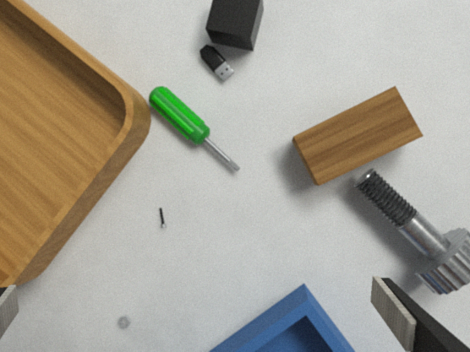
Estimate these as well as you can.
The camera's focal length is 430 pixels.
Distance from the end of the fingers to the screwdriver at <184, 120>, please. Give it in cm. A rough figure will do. About 23 cm.
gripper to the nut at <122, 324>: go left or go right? My answer: left.
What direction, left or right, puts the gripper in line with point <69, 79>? Easy: left.
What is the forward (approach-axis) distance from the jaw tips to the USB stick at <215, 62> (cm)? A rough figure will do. The USB stick at <215, 62> is 25 cm ahead.
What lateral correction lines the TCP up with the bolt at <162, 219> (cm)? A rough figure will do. Maybe 3 cm to the left.
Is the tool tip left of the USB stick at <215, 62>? Yes
